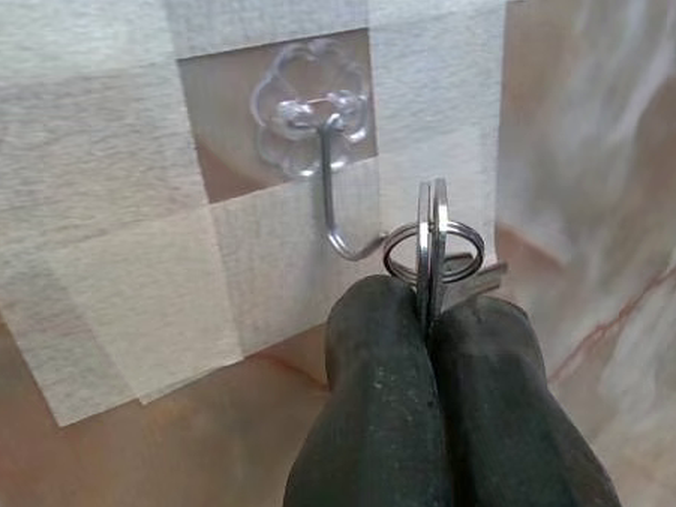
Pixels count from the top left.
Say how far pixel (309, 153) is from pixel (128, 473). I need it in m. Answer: 0.074
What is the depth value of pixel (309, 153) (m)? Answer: 0.114
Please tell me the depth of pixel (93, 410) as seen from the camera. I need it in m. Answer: 0.114
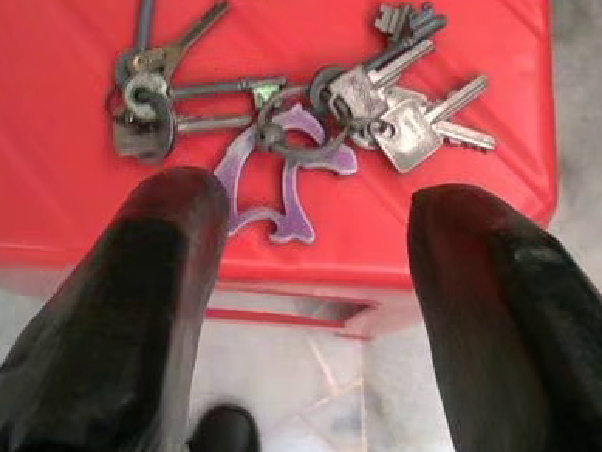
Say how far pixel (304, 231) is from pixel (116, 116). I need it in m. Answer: 0.081
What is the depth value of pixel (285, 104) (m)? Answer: 0.230
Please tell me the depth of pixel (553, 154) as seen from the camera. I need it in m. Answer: 0.246
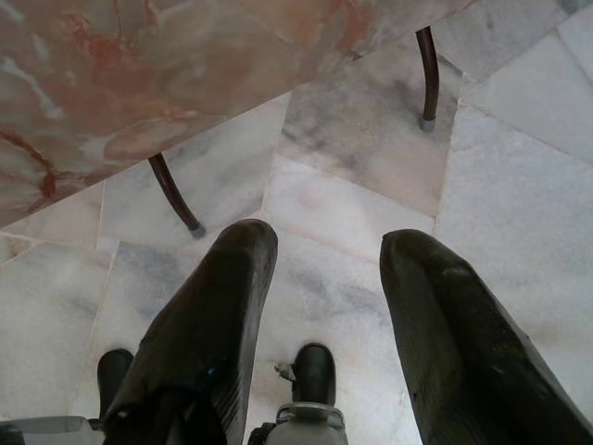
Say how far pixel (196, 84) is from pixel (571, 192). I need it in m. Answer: 0.680
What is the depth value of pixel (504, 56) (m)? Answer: 0.728
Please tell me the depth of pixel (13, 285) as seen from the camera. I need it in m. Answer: 0.696
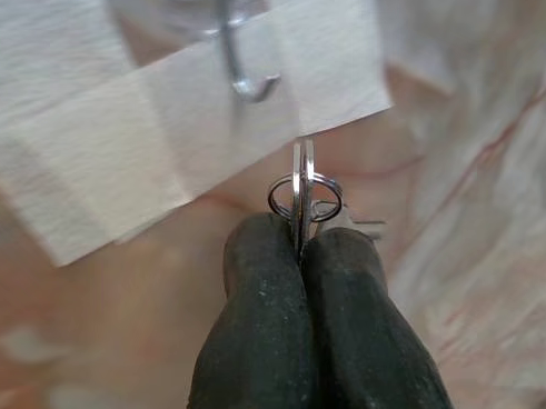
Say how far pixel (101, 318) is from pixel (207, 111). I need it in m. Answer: 0.061
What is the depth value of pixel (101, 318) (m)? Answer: 0.117
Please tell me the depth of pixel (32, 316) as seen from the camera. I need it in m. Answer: 0.106
